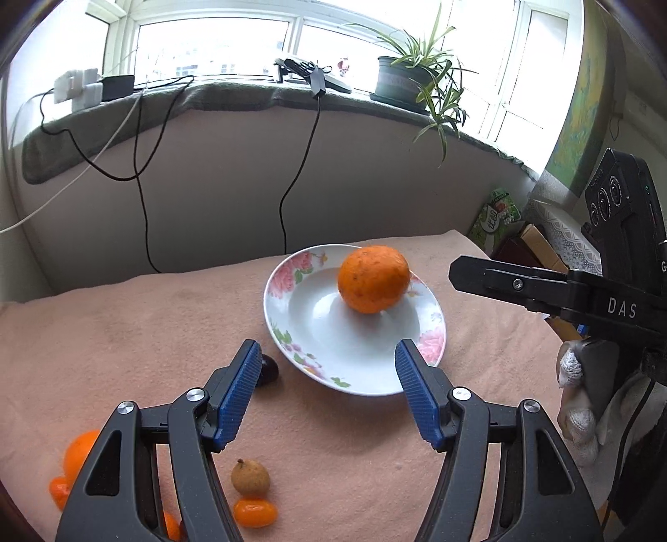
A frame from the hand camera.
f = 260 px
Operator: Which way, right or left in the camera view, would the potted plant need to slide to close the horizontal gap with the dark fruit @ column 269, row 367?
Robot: Left.
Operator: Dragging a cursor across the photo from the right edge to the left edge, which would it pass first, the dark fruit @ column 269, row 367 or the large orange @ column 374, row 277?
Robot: The large orange.
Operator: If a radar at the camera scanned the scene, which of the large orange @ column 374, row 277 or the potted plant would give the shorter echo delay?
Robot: The large orange.
